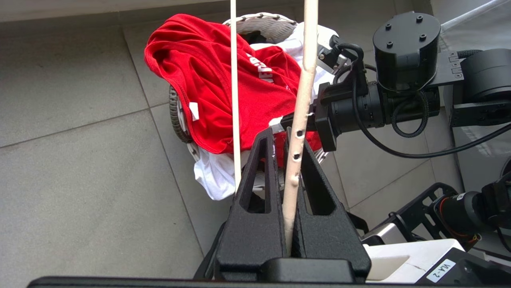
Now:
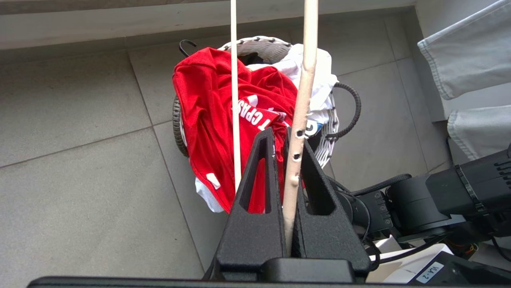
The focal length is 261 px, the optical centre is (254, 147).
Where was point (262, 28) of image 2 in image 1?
[265, 4]
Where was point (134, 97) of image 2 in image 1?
[129, 77]
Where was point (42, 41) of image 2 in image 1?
[26, 13]
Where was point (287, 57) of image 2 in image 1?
[292, 36]
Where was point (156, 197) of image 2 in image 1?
[154, 182]
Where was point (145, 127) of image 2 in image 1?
[142, 109]
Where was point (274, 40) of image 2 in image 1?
[279, 17]
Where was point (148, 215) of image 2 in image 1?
[146, 199]
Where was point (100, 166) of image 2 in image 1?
[95, 149]
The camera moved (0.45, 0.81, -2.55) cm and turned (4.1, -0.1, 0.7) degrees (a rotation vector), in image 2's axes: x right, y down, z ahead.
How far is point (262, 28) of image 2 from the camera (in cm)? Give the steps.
In image 1: (265, 4)
Lens distortion: small
Without the rotation = (265, 4) rotated by (-4.1, 0.1, -0.7) degrees = (263, 27)
Disparity in x = 263 - 262 = 1 px, too small to triangulate
Estimated depth ≈ 93.2 cm
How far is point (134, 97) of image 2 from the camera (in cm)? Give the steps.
In image 1: (129, 77)
Lens distortion: small
Without the rotation = (129, 77) rotated by (-4.1, 0.1, -0.7) degrees = (131, 98)
Disparity in x = 131 - 134 = -3 px, too small to triangulate
Estimated depth ≈ 76.9 cm
